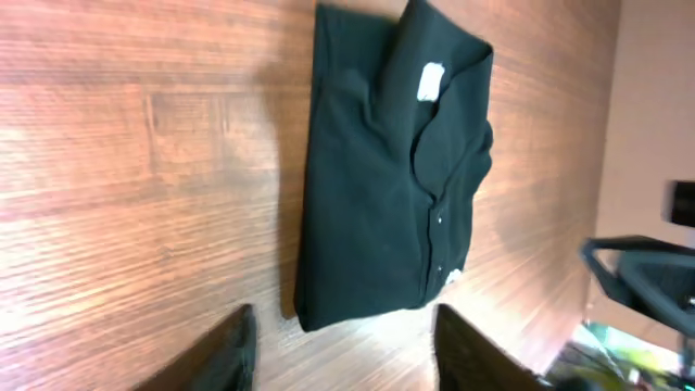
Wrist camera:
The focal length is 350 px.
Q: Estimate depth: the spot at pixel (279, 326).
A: ~230 millimetres
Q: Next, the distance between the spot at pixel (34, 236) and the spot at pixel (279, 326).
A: ~140 millimetres
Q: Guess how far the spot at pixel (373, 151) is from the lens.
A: ~220 millimetres
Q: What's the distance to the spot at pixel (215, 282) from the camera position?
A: ~197 millimetres
